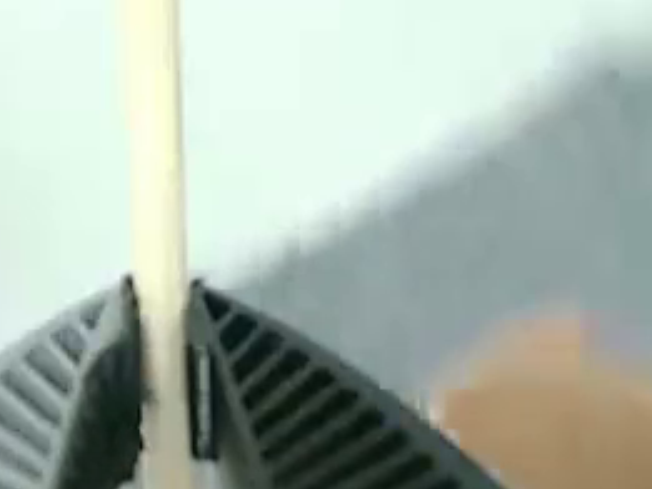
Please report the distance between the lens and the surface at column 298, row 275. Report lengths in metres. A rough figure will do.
0.54

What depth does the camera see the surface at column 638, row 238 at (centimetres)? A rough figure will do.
57

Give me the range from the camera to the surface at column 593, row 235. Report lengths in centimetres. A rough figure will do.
57

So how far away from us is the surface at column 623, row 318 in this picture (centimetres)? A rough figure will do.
54

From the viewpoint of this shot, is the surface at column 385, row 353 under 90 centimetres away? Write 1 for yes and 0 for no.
1

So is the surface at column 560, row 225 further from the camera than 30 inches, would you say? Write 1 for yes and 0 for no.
0

